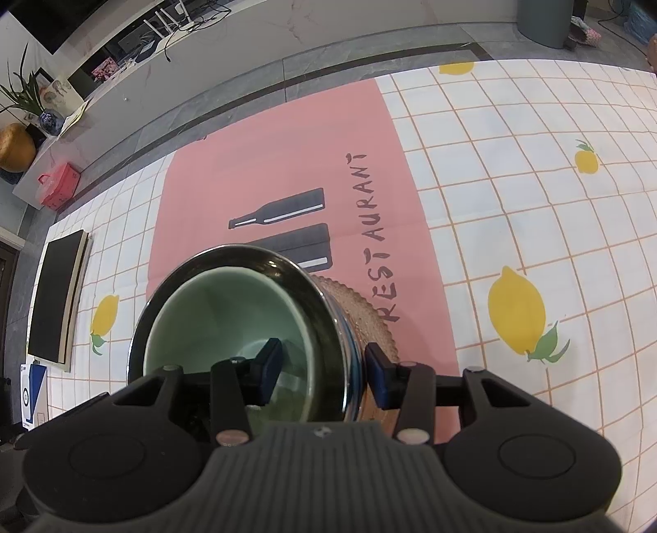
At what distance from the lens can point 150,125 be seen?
48.23 inches

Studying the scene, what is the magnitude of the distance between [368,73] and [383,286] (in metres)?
0.989

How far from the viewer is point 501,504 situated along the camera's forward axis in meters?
0.035

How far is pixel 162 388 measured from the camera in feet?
0.244

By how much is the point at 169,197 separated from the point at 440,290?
332 mm

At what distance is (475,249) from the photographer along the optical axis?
224mm

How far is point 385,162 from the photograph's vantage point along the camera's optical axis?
27.3cm

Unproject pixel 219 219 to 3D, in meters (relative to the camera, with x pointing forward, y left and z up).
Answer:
(0.308, 0.110, 0.060)

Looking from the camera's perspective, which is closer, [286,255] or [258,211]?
[286,255]

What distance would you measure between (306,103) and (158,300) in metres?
0.304

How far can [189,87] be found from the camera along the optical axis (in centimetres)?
110.3

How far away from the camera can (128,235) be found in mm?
355

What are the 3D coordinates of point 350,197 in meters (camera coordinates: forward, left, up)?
(0.270, -0.024, 0.072)

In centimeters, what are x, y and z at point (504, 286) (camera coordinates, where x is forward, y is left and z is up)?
(20.9, -13.9, -0.7)

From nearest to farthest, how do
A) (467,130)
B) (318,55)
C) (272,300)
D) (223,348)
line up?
(272,300), (223,348), (467,130), (318,55)

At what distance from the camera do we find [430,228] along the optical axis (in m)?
0.240

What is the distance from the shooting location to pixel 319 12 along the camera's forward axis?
2.888ft

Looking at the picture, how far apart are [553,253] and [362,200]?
17.5 cm

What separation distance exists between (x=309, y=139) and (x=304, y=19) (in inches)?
41.78

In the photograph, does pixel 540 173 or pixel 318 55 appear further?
pixel 318 55

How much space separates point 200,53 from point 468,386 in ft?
4.664

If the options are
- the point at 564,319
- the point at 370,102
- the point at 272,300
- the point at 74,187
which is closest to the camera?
the point at 272,300
